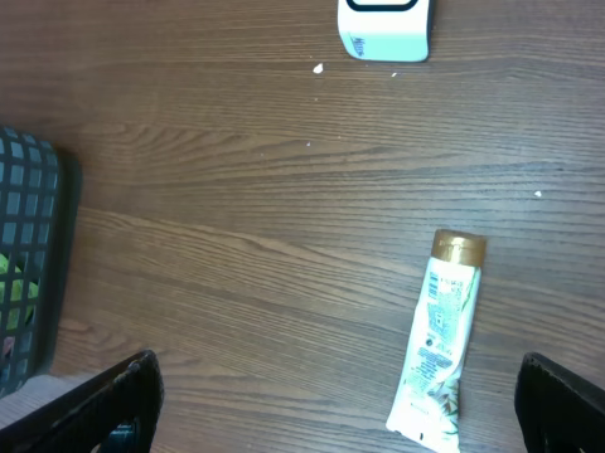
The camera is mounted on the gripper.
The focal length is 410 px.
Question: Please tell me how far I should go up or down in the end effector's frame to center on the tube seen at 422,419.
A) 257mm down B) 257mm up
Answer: A

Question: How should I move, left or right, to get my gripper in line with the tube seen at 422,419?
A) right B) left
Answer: A

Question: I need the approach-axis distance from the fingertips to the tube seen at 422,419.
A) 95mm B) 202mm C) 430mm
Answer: B

